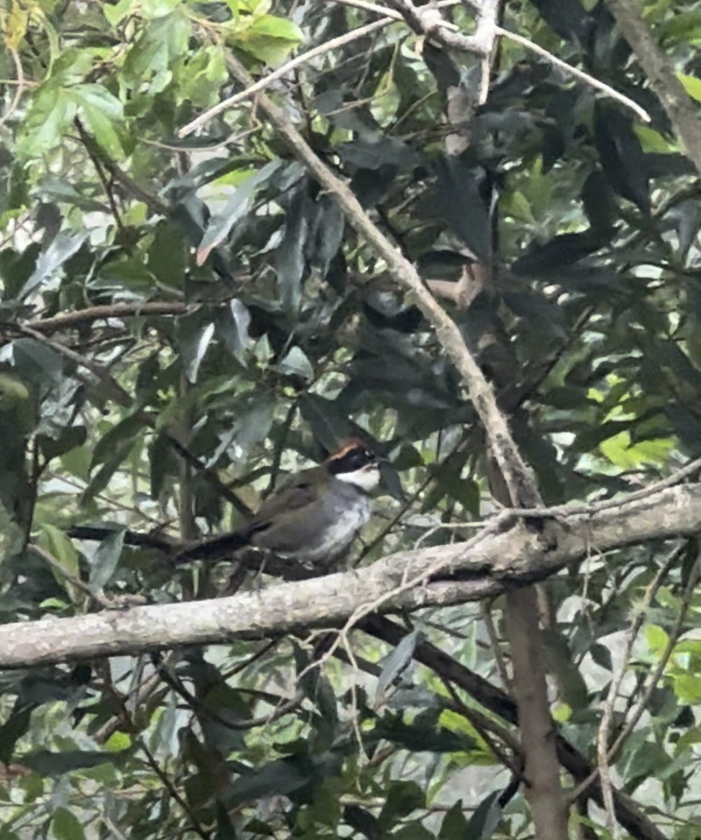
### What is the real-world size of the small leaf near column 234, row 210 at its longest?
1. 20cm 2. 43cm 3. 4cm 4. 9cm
4. 9cm

